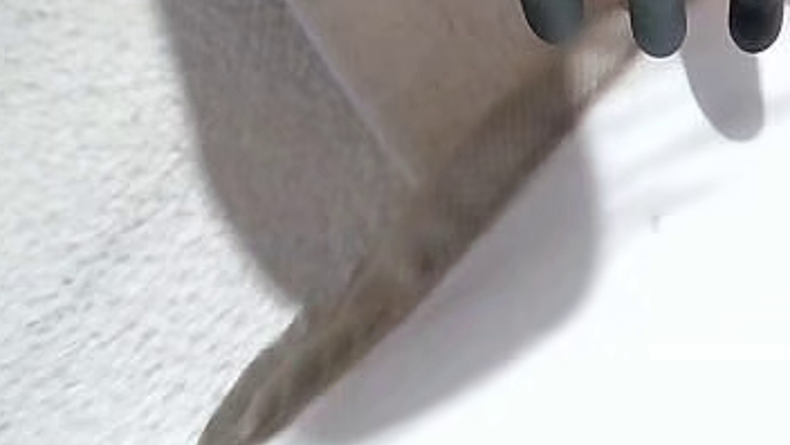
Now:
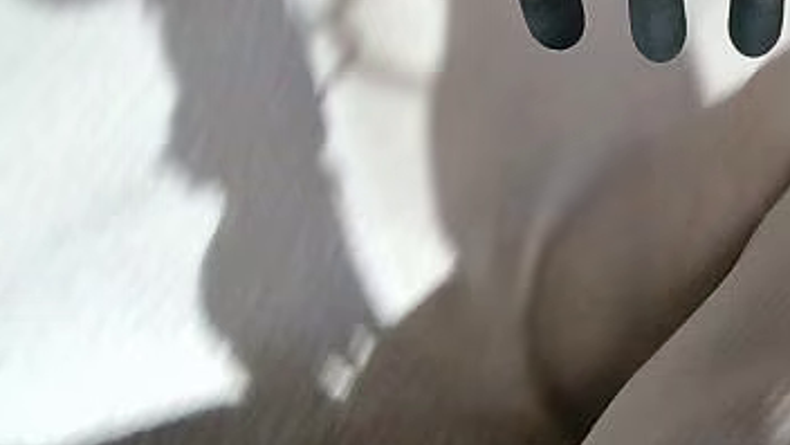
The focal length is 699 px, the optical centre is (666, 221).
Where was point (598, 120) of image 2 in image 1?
out of view
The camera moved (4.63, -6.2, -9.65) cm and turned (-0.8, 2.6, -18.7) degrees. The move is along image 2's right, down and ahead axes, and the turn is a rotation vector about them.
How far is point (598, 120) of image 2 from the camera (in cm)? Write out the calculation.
Same point in image 1: out of view, so can't triangulate
Estimated depth ≈ 35.1 cm
